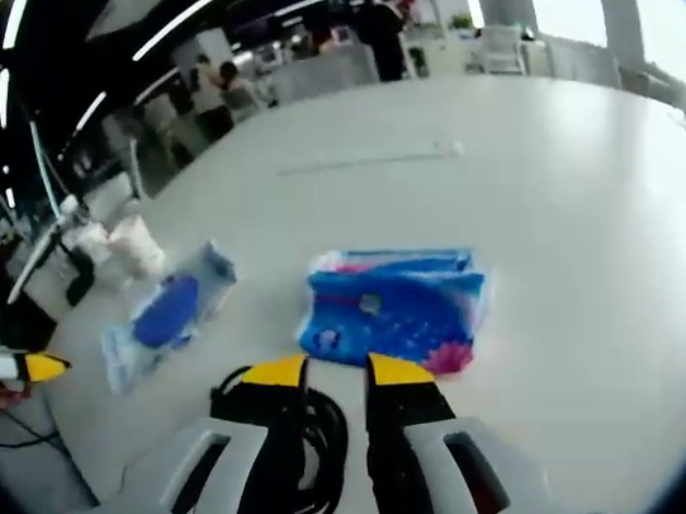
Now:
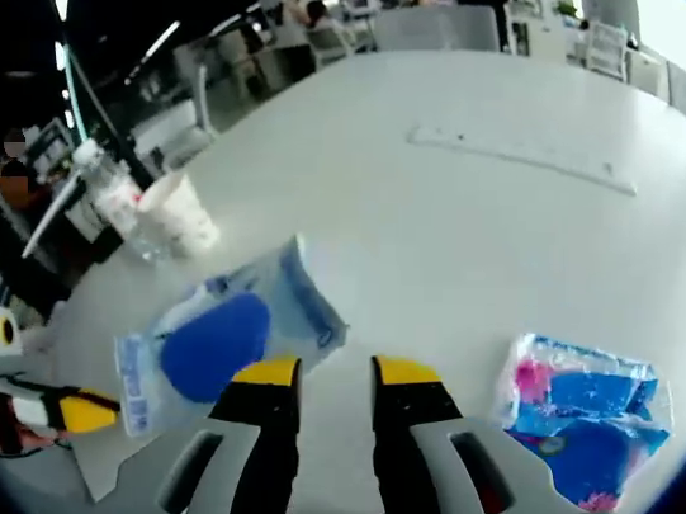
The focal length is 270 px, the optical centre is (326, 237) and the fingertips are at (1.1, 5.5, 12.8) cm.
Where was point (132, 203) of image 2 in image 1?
[104, 239]
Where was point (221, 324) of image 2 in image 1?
[172, 297]
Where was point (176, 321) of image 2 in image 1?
[143, 308]
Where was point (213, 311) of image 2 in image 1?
[166, 294]
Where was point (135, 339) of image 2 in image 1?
[115, 329]
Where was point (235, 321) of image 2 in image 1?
[180, 293]
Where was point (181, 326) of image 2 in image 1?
[146, 310]
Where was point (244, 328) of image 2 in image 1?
[185, 294]
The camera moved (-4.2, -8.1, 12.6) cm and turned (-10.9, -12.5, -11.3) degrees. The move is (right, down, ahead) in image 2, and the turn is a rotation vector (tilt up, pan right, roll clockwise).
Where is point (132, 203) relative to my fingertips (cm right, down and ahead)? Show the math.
In image 1: (104, 239)
Lens distortion: too large to triangulate
Depth by eye ≈ 23.9 cm
Right of the camera ≈ -21.3 cm
Down from the camera ≈ -3.7 cm
From the fingertips = (right, down, depth) − fingertips = (-21.3, -3.7, 23.9) − (1.1, 5.5, 12.8) = (-22.4, -9.2, 11.1) cm
Between the fingers? no
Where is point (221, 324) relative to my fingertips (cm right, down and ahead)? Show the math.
In image 1: (172, 297)
Lens distortion: large, but it mostly cancels out here
With the camera's turn undone = (172, 297) rotated by (10.9, 12.5, 11.3) degrees = (241, 219)
Disparity in y = 219 − 324 = -105 px
Pixels from centre = 219 − 237 = -18 px
Depth = (focal length × move down − pixels from centre × move ahead) ÷ disparity = (270 × (-8.1) − (-18) × 12.6) ÷ (-105) = (-2187 − (-226.8)) ÷ (-105) = -1960.2 ÷ (-105) = 18.7 cm
Right of the camera ≈ -8.0 cm
Down from the camera ≈ 6.6 cm
From the fingertips = (right, down, depth) − fingertips = (-8.0, 6.6, 18.7) − (1.1, 5.5, 12.8) = (-9.1, 1.1, 5.9) cm
Between the fingers? no
